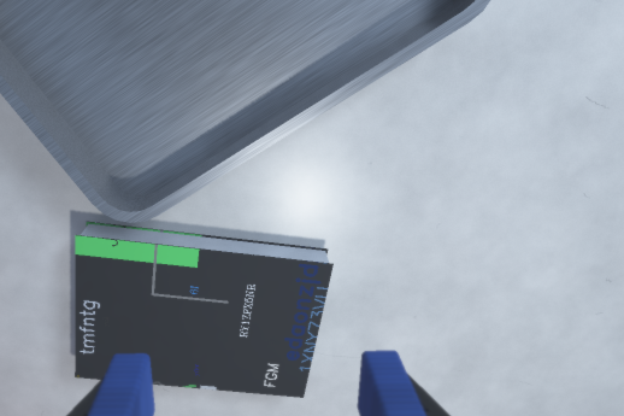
lateral and vertical TCP move to the tray seen at (x=202, y=27): Left: 3.2cm / up: 7.6cm.
remaining stroke from fingertips to the book seen at (x=199, y=308): 21.4cm.
TCP delta to pixel (x=587, y=122): Right: 23.6cm / up: 1.3cm / forward: 24.0cm.
Euclidean distance to pixel (x=262, y=288) from fingertips: 23.9cm.
TCP to the tray seen at (x=202, y=27) along tool axis: 23.1cm.
the book seen at (x=199, y=308) left/right of gripper: Left.
